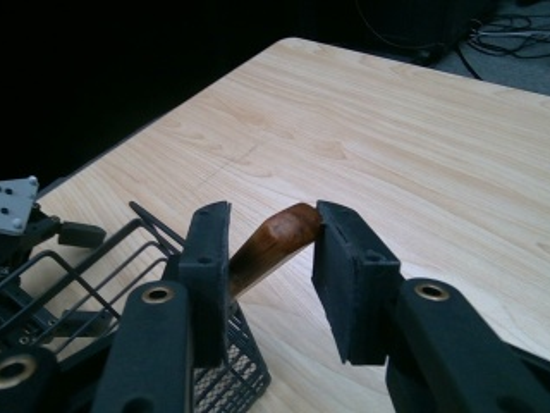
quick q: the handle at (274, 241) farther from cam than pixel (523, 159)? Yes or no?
no
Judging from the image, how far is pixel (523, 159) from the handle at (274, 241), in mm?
341
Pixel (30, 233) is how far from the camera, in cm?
29.5
